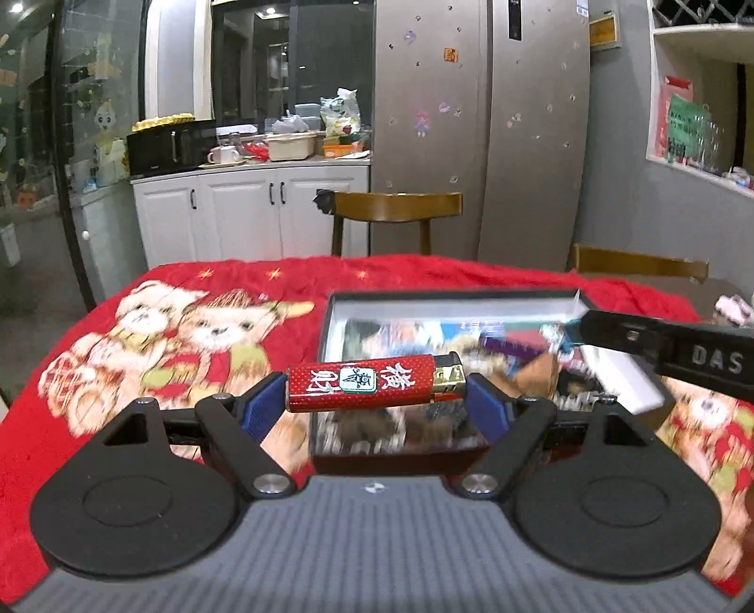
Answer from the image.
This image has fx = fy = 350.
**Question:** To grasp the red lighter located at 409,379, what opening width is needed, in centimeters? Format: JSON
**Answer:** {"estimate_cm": 2.2}

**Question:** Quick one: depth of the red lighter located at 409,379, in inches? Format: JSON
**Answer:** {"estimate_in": 6.0}

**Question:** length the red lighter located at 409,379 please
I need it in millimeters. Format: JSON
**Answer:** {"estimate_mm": 78}

